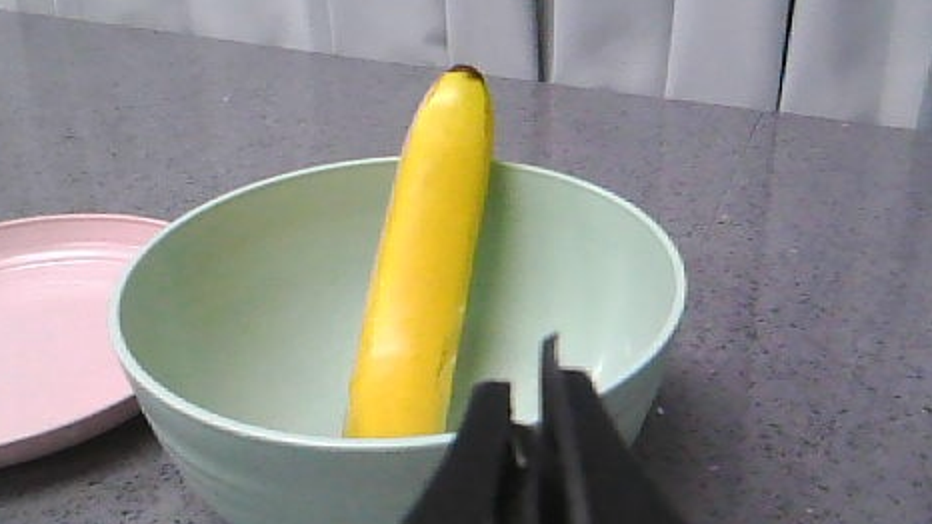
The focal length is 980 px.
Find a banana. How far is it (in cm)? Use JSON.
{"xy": [417, 297], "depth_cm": 38.6}
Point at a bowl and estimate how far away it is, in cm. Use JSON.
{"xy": [239, 305], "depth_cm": 40.7}
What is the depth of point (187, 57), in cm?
89.5
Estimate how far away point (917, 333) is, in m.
0.493
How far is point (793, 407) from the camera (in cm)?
43.8
